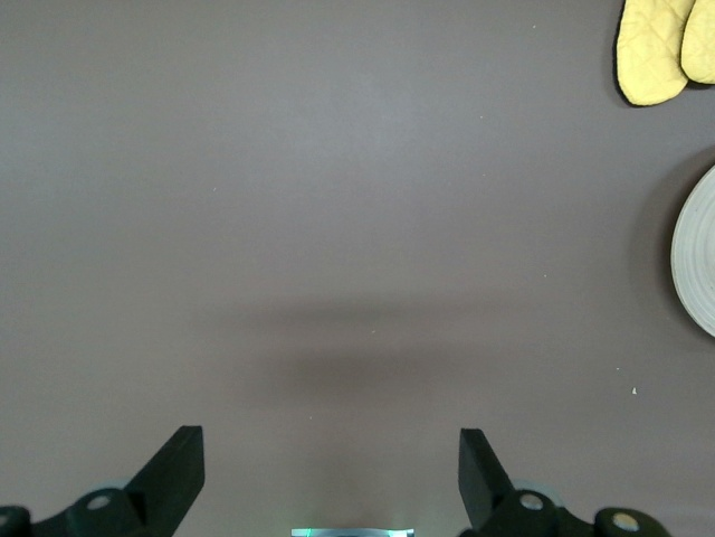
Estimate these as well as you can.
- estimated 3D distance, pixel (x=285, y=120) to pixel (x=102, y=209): 0.285 m
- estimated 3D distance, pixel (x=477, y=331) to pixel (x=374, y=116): 0.331 m
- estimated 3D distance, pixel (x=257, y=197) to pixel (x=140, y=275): 0.205 m
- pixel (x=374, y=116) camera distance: 0.573 m
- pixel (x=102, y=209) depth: 0.599 m
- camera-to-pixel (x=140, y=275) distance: 0.614 m
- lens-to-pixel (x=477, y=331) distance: 0.623 m
